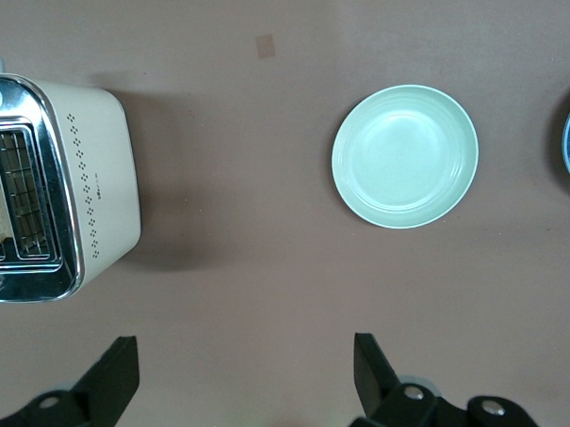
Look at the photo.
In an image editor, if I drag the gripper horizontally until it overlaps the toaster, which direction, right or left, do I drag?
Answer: left
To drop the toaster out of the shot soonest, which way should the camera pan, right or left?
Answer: right
